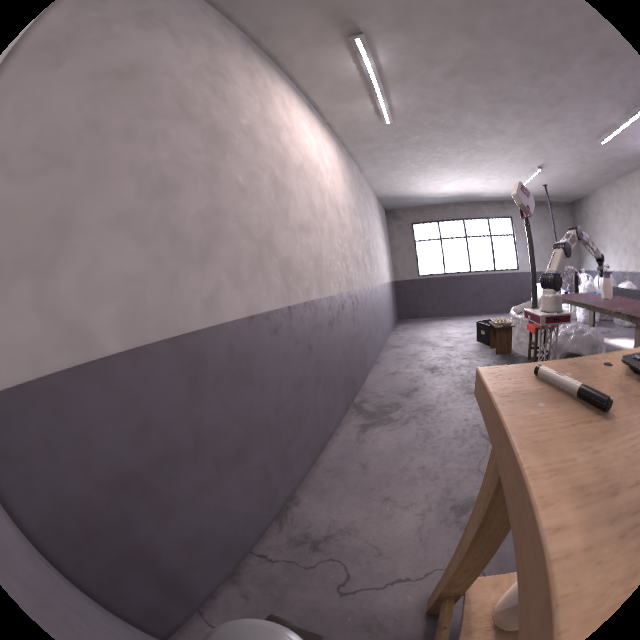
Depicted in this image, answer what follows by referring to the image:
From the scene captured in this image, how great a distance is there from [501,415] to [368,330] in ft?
8.540

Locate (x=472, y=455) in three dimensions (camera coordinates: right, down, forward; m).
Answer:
(0.881, 0.783, 1.112)

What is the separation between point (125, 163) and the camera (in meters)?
0.425

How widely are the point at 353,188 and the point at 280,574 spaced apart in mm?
3360

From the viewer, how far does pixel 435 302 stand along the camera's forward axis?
216.60 inches

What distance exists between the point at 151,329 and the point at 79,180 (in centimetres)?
42.9

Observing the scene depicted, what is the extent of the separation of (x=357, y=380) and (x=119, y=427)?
6.687ft

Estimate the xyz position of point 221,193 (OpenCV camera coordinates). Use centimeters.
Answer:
(-35.9, -46.1, 78.4)

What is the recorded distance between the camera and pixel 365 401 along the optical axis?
2.079 meters

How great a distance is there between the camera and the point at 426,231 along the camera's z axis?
5.339 metres

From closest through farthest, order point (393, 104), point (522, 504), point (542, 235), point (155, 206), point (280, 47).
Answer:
point (522, 504), point (155, 206), point (280, 47), point (393, 104), point (542, 235)

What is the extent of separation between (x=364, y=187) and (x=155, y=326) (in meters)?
3.666

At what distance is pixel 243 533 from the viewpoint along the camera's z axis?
0.709 metres

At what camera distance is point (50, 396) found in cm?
27.2

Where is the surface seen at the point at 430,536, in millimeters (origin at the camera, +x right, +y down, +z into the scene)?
(456, 894, 687)

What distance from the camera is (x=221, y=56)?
645mm

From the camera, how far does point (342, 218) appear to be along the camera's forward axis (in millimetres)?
2155

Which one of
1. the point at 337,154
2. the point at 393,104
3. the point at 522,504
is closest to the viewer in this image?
the point at 522,504

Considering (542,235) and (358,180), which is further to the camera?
(542,235)

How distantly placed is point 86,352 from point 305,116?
6.783ft

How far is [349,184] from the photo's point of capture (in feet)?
8.342

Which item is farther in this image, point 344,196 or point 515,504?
point 344,196

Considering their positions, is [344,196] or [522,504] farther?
[344,196]
